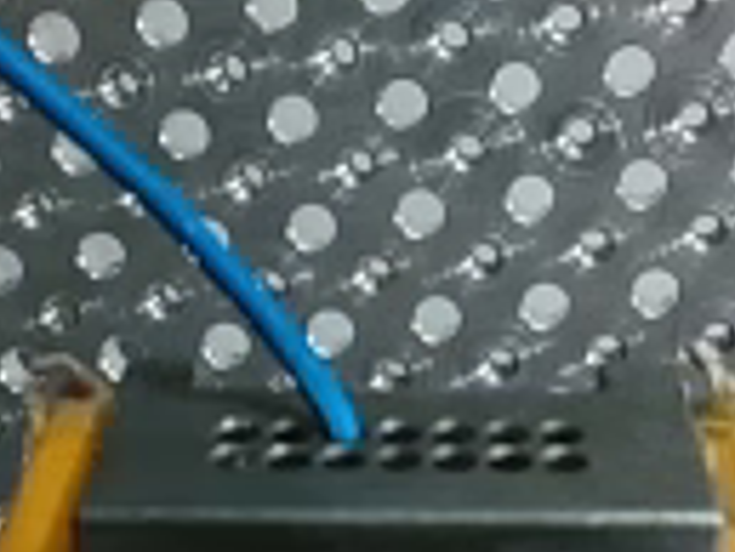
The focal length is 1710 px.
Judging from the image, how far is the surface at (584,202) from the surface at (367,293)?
My estimate is 4 centimeters.
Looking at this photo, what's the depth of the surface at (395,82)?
Approximately 31 centimeters.
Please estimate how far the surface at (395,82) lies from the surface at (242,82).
Around 3 centimeters.
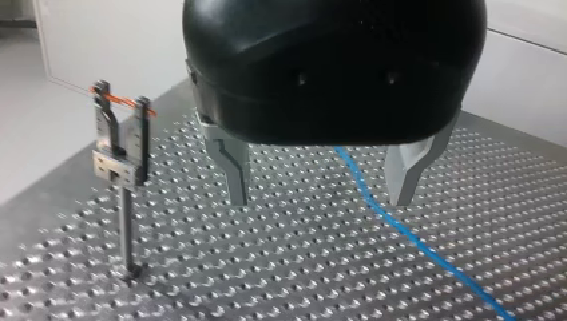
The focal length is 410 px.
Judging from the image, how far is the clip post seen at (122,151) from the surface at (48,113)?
My estimate is 150 centimeters.
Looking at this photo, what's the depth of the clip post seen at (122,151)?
Approximately 25 centimeters.
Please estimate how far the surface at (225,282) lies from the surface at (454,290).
Around 22 centimeters.
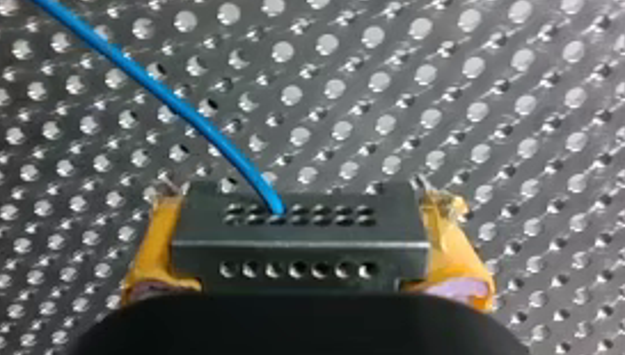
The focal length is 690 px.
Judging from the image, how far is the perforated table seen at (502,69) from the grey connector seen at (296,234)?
My estimate is 21 centimeters.
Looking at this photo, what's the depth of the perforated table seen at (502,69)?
Approximately 30 centimeters.
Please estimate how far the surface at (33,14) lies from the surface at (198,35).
Around 8 centimeters.
